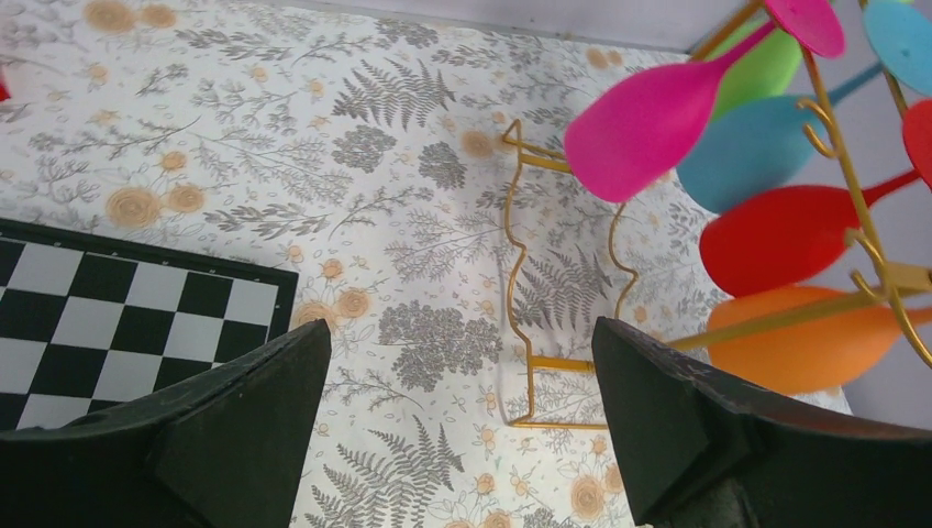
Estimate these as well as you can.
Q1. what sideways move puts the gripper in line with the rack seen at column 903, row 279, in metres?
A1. Right 0.211m

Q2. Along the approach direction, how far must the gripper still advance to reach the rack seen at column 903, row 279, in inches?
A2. 2.3in

